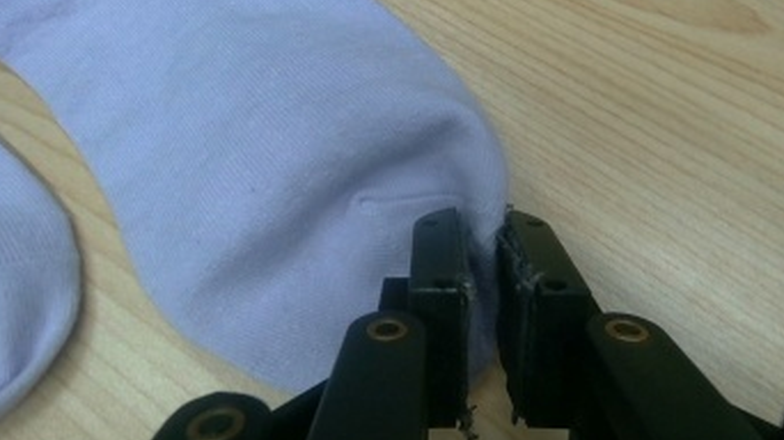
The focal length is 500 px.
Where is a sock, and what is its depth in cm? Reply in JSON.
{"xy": [278, 129], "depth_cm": 9.8}
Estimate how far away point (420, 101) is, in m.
0.097
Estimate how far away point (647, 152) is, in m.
0.122
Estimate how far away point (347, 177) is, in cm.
9.6
